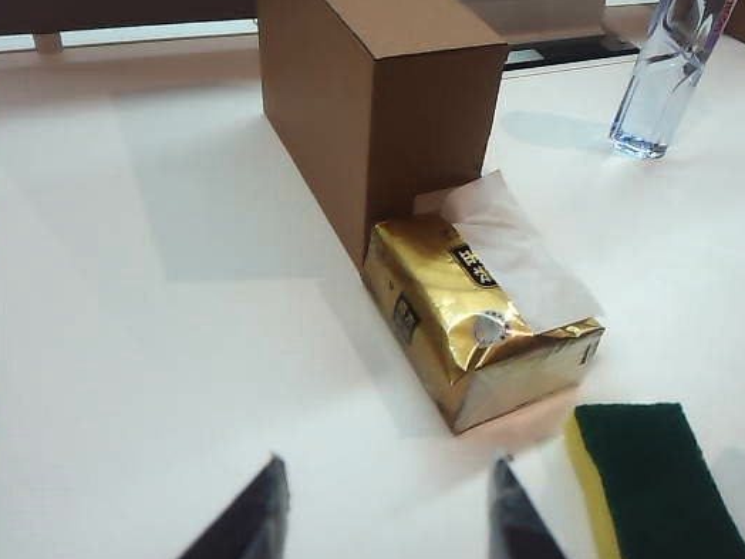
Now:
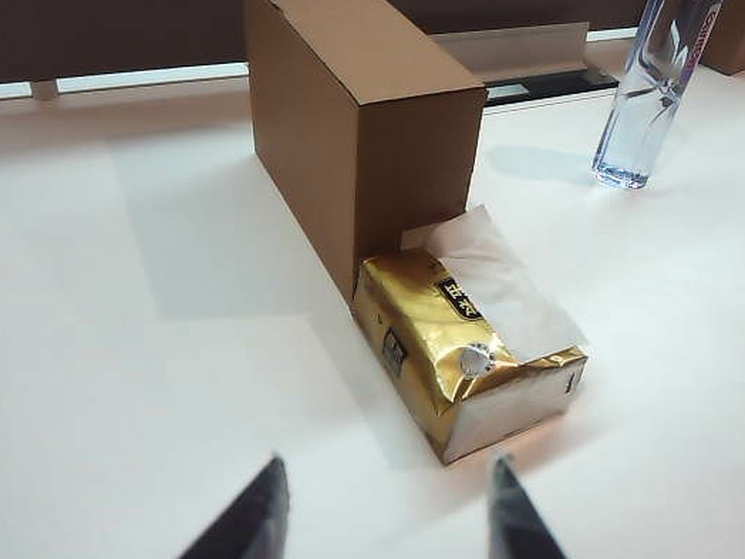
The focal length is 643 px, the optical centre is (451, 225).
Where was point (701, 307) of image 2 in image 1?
[720, 281]
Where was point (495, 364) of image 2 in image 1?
[510, 333]
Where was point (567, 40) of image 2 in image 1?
[586, 3]
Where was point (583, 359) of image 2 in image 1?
[600, 330]
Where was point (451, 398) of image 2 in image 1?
[464, 367]
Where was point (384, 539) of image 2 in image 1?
[394, 507]
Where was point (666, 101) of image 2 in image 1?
[688, 68]
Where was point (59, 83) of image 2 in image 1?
[63, 36]
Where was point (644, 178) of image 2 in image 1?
[663, 148]
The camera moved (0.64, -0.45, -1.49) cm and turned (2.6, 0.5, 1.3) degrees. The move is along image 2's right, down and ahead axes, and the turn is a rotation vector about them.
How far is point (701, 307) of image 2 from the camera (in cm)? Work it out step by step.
Same point in image 1: (720, 281)
Lens distortion: small
Without the rotation = (720, 281) rotated by (-2.6, -0.5, -1.3) degrees = (716, 304)
Shift in x = 716 - 701 = 15 px
Pixels from centre = 716 - 451 = 265 px
Depth = (focal length × move right - pixels from centre × move ahead) / shift = (643 × 0.64 - 265 × (-1.49)) / 15 = (411.52 - (-394.85)) / 15 = 806.37 / 15 = 53.8 cm
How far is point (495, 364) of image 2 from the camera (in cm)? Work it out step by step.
Same point in image 1: (510, 333)
Lens distortion: small
Without the rotation = (510, 333) rotated by (-2.6, -0.5, -1.3) degrees = (508, 362)
Shift in x = 508 - 495 = 13 px
Pixels from centre = 508 - 451 = 57 px
Depth = (focal length × move right - pixels from centre × move ahead) / shift = (643 × 0.64 - 57 × (-1.49)) / 13 = (411.52 - (-84.93)) / 13 = 496.45 / 13 = 38.2 cm
